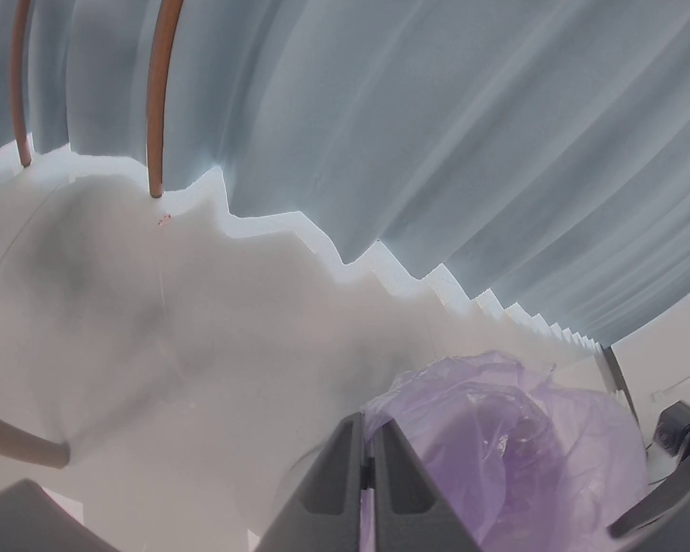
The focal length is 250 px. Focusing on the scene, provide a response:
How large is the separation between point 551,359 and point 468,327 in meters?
0.533

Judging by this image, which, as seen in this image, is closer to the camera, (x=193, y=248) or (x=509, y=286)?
(x=193, y=248)

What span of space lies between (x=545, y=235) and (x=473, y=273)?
197mm

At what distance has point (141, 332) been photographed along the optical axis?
10.20 inches

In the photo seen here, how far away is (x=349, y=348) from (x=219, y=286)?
0.225 metres

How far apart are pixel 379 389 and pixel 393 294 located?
0.694 feet

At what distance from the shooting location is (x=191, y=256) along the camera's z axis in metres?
0.355

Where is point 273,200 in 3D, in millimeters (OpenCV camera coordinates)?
(-128, -134, 426)

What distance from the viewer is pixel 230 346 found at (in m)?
0.308

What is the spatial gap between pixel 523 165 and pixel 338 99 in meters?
0.304

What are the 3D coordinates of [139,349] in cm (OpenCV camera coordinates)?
(-25.5, 8.7, 24.7)

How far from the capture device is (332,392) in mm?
335

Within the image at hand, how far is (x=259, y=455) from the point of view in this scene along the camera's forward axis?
9.55 inches

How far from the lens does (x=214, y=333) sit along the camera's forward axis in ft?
1.010

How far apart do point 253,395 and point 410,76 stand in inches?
18.54

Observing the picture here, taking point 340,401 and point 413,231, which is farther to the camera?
point 413,231

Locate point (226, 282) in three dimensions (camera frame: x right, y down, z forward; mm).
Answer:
(-181, 9, 359)

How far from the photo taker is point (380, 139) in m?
0.343

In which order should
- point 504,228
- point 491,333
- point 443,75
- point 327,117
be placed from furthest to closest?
point 491,333
point 504,228
point 327,117
point 443,75

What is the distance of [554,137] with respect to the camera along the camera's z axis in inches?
10.73

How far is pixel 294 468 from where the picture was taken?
0.817ft

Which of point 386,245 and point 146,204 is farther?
point 386,245

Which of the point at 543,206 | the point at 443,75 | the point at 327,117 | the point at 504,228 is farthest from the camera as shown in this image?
the point at 504,228
